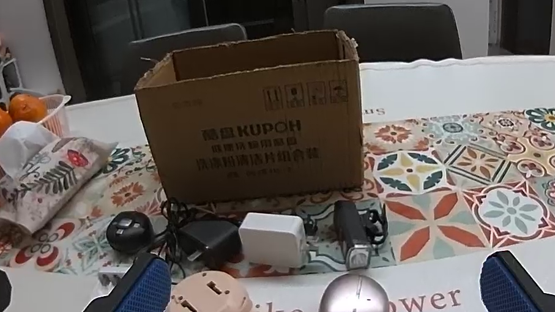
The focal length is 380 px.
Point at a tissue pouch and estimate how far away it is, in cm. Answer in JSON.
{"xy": [27, 202], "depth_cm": 36.3}
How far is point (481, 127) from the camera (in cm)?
52.8
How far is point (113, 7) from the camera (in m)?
1.58
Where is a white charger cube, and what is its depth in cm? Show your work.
Pixel: (272, 240)
Edges: (240, 237), (306, 242)
Size in pixels = sqrt((306 - 240)^2 + (242 - 237)^2) = 66 px
Physical size ≈ 5.8 cm
Depth = focal length * physical size / size in pixels = 380 * 5.8 / 66 = 33.4 cm
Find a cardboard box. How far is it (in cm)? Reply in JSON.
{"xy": [248, 119], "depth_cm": 36.8}
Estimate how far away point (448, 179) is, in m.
0.42
